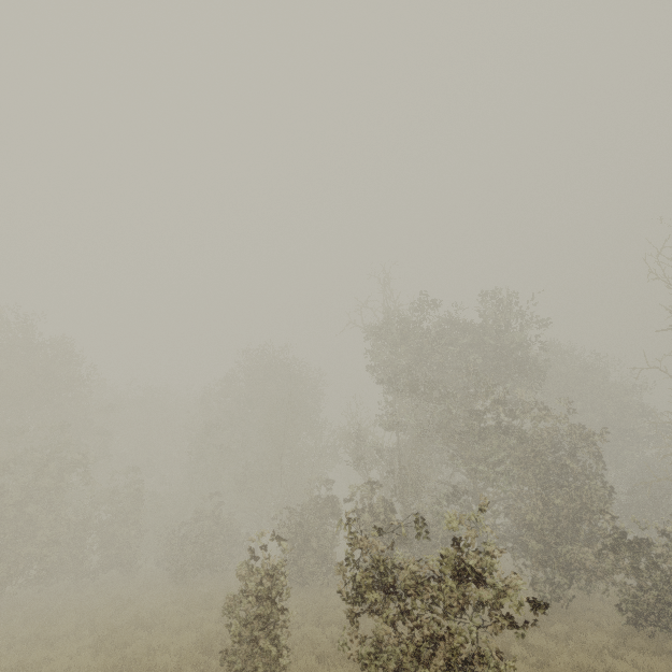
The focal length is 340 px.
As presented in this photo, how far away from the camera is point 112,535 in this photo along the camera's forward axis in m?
20.4

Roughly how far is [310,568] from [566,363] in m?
22.2

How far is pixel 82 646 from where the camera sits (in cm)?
1078

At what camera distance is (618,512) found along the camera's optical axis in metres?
22.2

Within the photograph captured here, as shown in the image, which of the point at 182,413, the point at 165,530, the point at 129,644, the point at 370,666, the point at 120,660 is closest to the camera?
the point at 370,666

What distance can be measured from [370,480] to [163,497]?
2274 cm

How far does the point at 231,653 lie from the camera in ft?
23.3

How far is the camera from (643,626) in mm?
9865

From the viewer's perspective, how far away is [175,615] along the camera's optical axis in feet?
40.0

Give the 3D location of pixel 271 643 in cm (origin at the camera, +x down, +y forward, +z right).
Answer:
(641, 707, -133)

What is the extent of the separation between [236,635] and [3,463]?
1537cm

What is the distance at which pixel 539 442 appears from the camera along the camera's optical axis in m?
13.9

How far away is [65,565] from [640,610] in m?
24.4

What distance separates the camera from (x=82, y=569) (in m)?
17.8

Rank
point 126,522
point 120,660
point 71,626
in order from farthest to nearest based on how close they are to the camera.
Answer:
point 126,522
point 71,626
point 120,660

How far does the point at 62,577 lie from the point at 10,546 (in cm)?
368

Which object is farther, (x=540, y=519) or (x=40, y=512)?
(x=40, y=512)

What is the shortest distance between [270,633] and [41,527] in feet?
48.5

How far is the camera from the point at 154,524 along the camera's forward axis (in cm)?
2738

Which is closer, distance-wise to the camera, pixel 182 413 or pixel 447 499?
pixel 447 499

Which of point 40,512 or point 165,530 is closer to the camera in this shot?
point 40,512

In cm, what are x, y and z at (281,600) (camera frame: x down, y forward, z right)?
(576, 739, -118)
